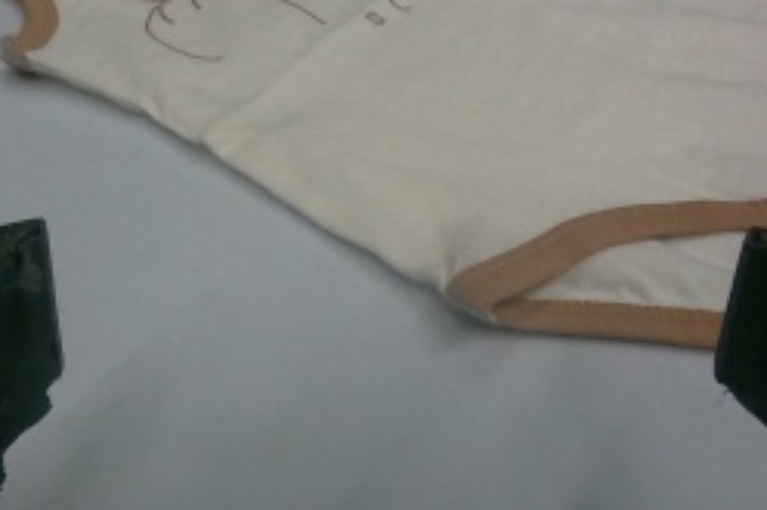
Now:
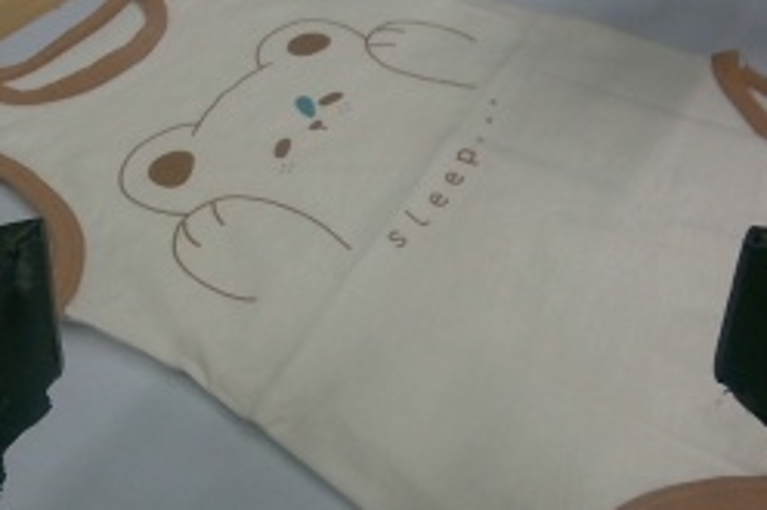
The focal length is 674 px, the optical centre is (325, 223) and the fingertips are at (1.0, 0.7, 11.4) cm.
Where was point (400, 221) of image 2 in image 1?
[380, 5]
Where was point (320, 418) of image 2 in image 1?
[270, 140]
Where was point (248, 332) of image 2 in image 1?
[210, 81]
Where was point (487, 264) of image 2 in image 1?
[466, 37]
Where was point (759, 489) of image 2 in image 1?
[741, 211]
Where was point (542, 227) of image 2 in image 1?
[529, 11]
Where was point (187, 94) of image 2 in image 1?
out of view
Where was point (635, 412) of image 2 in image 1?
[611, 148]
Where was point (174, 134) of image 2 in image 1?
out of view
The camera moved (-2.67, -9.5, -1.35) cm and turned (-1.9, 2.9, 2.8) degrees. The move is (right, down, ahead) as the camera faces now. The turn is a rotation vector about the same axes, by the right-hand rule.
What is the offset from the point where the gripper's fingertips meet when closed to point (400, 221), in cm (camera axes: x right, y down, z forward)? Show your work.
Same point in image 1: (380, 5)
Lens distortion: small
With the camera's turn undone = (380, 5) rotated by (1.9, -2.9, -2.8) degrees = (335, -21)
Parallax in y = -21 − 221 = -242 px
Pixels from centre = -21 − 223 = -244 px
Depth = (focal length × move down − pixels from centre × move ahead) / parallax = (674 × (-9.5) − (-244) × (-1.35)) / (-242) = (-6403 − 329.4) / (-242) = -6732.4 / (-242) = 27.8 cm
Right of the camera = (x − centre x) × depth / focal length = (400 − 325) × 27.8 / 674 = 3.1 cm
Down from the camera = (y − centre y) × depth / focal length = (221 − 223) × 27.8 / 674 = -0.1 cm
Offset = (right, down, depth) − fingertips = (3.1, -0.1, 27.8) − (1.0, 0.7, 11.4) = (2.1, -0.8, 16.4) cm
Between the fingers? no
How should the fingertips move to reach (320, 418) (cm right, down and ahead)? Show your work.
Same point in image 1: (270, 140)
Lens distortion: small
With the camera's turn undone = (270, 140) rotated by (1.9, -2.9, -2.8) degrees = (231, 120)
Parallax in y = 120 − 418 = -298 px
Pixels from centre = 120 − 223 = -103 px
Depth = (focal length × move down − pixels from centre × move ahead) / parallax = (674 × (-9.5) − (-103) × (-1.35)) / (-298) = (-6403 − 139.05) / (-298) = -6542.05 / (-298) = 22.0 cm
Right of the camera = (x − centre x) × depth / focal length = (320 − 325) × 22.0 / 674 = -0.2 cm
Down from the camera = (y − centre y) × depth / focal length = (418 − 223) × 22.0 / 674 = 6.4 cm
Offset = (right, down, depth) − fingertips = (-0.2, 6.4, 22.0) − (1.0, 0.7, 11.4) = (-1.2, 5.7, 10.6) cm
Between the fingers? no
